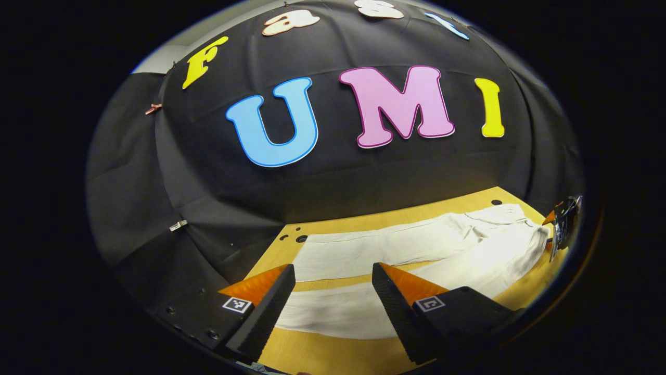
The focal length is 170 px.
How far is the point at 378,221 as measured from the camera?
25.19 inches

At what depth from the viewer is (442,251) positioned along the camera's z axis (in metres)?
0.357

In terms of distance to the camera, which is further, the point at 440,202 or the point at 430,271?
the point at 440,202

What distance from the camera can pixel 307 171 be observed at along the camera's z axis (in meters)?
0.559

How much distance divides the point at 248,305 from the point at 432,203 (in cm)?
72.4

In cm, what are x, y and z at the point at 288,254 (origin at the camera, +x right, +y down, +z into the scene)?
(-16.2, 27.1, 56.6)

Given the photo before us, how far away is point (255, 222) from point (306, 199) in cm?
32.6

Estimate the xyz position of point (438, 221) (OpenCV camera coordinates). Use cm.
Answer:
(37.8, 12.4, 49.4)

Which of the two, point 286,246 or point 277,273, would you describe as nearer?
point 277,273

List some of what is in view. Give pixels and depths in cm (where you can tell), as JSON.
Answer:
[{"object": "black cloth wall", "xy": [338, 182], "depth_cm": 58.2}, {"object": "wooden table", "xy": [322, 357]}]

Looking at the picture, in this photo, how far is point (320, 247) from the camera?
569 millimetres

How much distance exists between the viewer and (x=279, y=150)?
0.511 m

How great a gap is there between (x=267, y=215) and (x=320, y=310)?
55.9 centimetres

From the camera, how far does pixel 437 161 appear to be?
1.616ft

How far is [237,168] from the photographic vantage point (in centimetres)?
57.0

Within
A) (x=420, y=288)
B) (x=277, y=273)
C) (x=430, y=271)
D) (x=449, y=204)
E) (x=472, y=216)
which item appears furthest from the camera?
(x=449, y=204)

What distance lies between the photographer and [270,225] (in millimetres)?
774

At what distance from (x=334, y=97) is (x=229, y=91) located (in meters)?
0.402
